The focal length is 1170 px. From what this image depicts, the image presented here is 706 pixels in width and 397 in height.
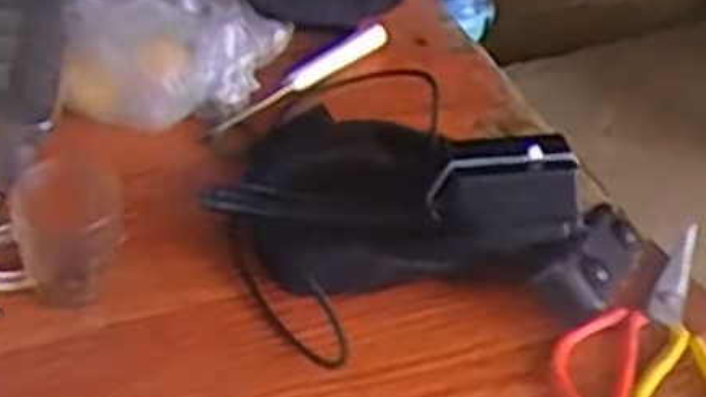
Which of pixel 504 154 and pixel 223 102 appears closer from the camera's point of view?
pixel 504 154

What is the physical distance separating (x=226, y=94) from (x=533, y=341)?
280mm

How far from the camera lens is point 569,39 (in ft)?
5.655

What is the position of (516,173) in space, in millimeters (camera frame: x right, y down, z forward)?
(101, -16, 737)

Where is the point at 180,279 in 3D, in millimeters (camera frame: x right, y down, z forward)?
(-113, 54, 765)

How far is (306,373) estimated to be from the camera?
712mm

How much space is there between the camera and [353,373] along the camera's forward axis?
71.4cm

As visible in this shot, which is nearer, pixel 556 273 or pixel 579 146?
pixel 556 273

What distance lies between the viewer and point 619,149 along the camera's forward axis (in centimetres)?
134.3

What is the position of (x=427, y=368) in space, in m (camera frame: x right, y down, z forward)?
(0.046, 0.106, 0.733)

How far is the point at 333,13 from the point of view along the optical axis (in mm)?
924

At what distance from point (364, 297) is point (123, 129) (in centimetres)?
21.2

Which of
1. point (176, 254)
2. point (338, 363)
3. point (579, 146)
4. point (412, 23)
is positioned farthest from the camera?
point (579, 146)

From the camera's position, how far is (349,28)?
0.938m

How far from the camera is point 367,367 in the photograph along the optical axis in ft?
2.367

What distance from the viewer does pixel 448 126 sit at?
36.12 inches

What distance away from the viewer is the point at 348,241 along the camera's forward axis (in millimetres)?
773

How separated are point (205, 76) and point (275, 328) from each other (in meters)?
0.192

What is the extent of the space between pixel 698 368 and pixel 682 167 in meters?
0.641

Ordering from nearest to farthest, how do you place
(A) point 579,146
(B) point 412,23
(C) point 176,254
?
(C) point 176,254 < (B) point 412,23 < (A) point 579,146

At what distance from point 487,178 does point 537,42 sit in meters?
1.008

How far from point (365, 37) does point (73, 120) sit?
0.265 metres
